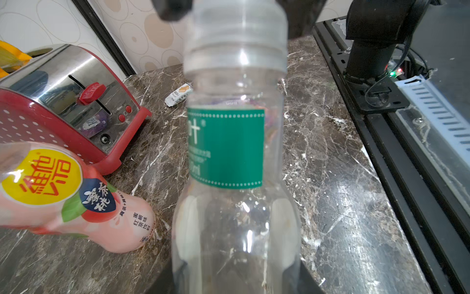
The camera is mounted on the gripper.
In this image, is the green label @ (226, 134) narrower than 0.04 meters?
yes
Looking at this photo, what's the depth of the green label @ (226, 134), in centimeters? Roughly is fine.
6 centimeters
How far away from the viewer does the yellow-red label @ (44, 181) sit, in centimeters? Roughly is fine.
13 centimeters
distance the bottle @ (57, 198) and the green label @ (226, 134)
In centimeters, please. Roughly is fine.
18 centimeters
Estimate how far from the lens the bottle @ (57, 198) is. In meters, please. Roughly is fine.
0.14 meters
